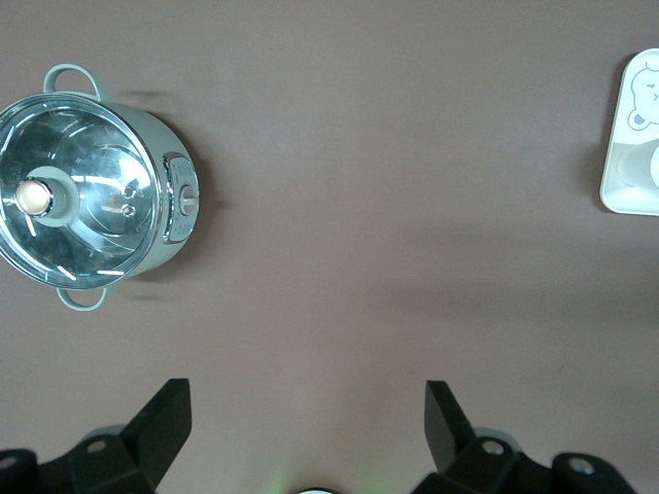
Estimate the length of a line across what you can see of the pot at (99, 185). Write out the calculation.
True span ≈ 25.9 cm
Edges: (23, 272), (142, 111)
Span in the image = √((142 - 23)² + (272 - 111)²) = 200 px
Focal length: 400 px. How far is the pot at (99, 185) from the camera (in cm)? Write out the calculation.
Depth = focal length × true span / span in the image = 400 × 25.9 / 200 = 51.8 cm
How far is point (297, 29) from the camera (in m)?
0.562
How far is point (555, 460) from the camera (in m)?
0.103
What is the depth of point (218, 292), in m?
0.641
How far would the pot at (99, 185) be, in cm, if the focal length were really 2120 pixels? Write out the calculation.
Depth = focal length × true span / span in the image = 2120 × 25.9 / 200 = 274.5 cm
